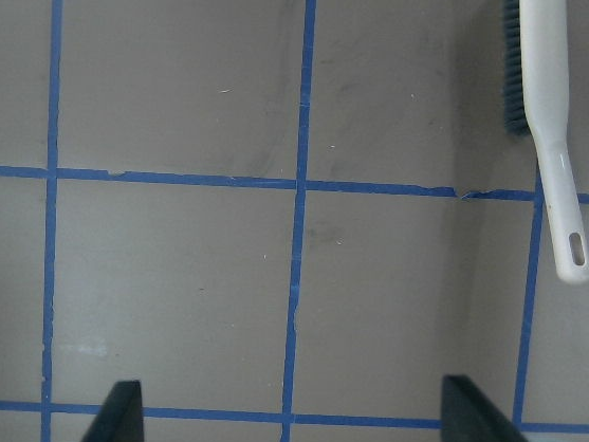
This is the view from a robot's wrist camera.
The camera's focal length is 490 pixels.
Query: Work out how far the brush handle at [569, 238] is from the camera's viewpoint. Roughly is fine. Say it as you would aloud.
Result: forty-one centimetres
Query: How far to the side of the end effector does the brush handle at [569, 238] lie? Roughly is fine. Say it as you would aloud.
Result: right by twenty-five centimetres
Query: In its own camera frame, must the tool tip rise or drop to point straight at the brush handle at [569, 238]?
Result: up
